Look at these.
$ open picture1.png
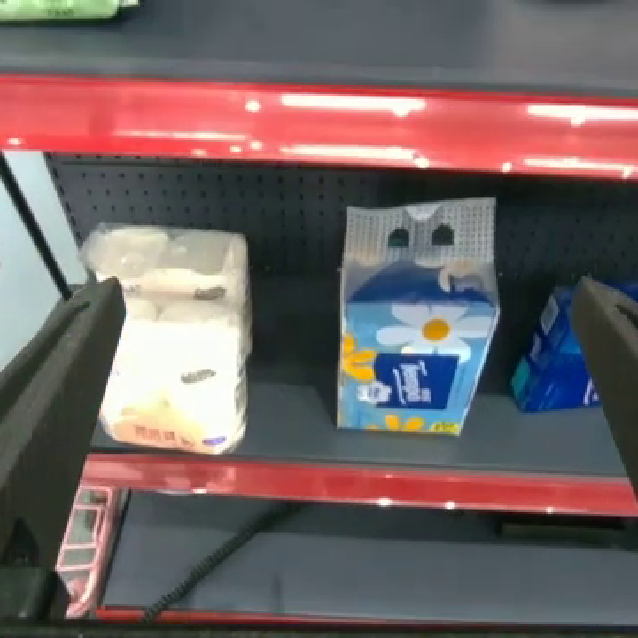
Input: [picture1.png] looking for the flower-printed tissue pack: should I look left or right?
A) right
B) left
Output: A) right
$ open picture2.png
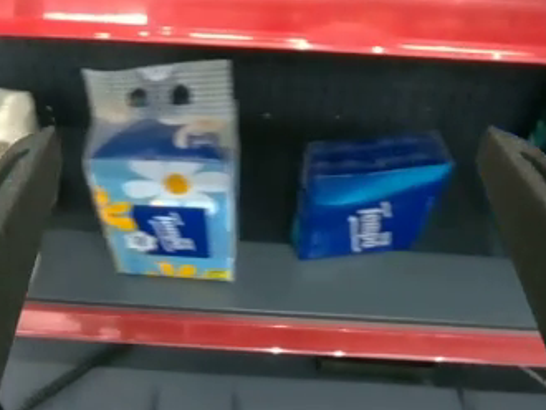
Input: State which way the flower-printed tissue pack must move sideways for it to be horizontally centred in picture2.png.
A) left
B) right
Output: B) right
